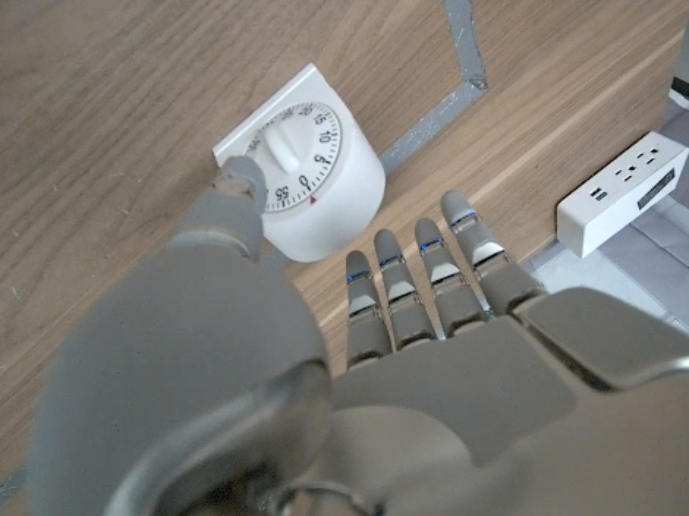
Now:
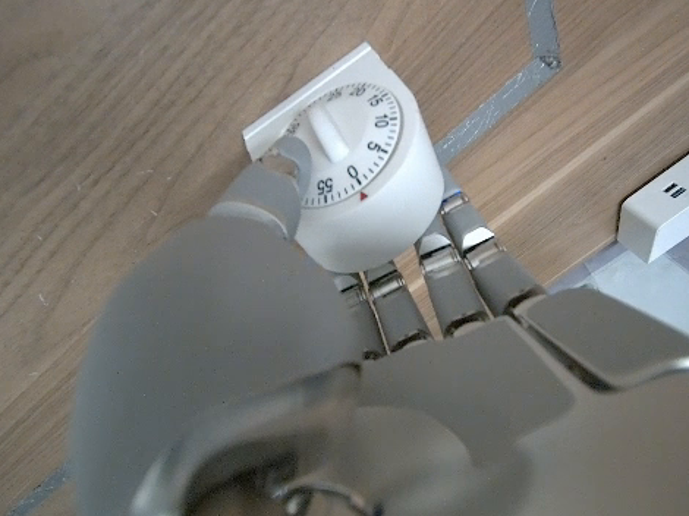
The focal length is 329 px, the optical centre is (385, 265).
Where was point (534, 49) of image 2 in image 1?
[463, 73]
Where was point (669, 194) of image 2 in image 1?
[594, 197]
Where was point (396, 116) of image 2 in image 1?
[337, 132]
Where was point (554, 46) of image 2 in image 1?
[481, 71]
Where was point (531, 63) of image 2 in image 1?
[462, 85]
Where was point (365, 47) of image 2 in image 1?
[311, 68]
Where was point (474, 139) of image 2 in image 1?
[417, 148]
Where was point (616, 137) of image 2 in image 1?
[544, 147]
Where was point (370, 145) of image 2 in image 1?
[316, 158]
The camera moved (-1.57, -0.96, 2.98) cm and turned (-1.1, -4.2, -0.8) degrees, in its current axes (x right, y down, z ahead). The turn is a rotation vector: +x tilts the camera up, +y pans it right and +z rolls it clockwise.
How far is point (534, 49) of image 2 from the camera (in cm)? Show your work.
Match in image 1: (463, 73)
Lens distortion: small, but non-square pixels can throw off triangulation
Depth ≈ 20.4 cm
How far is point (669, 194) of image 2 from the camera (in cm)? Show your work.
Match in image 1: (594, 197)
Lens distortion: small
Corrected for the turn = (594, 197) rotated by (1.1, 4.2, 0.8) degrees = (632, 190)
Parallax in x = 632 - 669 = -37 px
Pixels from centre = 632 - 385 = 247 px
Depth = (focal length * move right - pixels from centre * move ahead) / parallax = (329 * (-1.57) - 247 * 2.98) / (-37) = (-516.53 - 736.06) / (-37) = -1252.59 / (-37) = 33.9 cm
